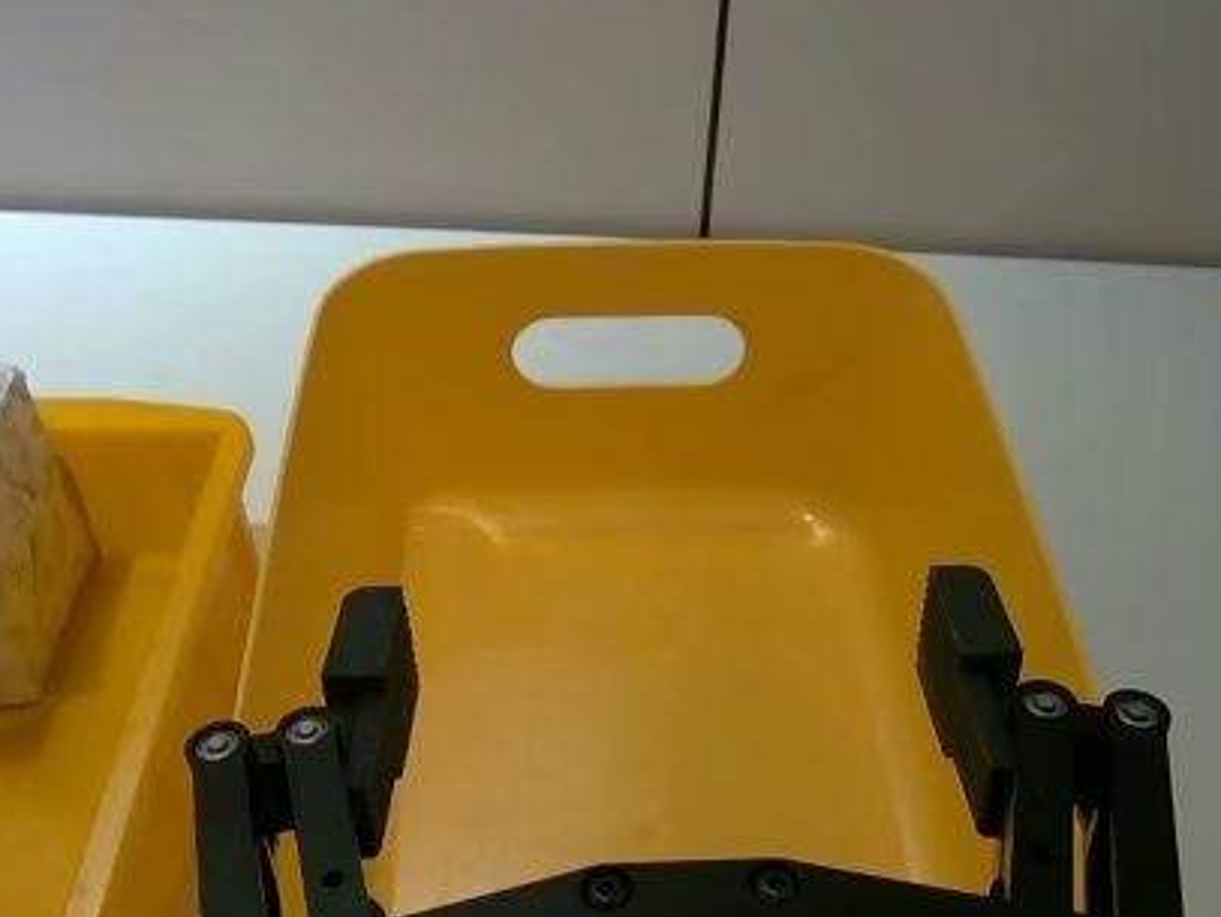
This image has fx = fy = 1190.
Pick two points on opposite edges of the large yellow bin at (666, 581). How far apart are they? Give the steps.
Physical size: about 21.2 cm
Opposite edges: (266, 588), (1042, 555)
Apparent size = sqrt((1042 - 266)^2 + (588 - 555)^2) = 777 px
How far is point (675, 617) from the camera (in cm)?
43.5
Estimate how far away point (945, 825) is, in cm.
37.2
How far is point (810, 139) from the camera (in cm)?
54.9
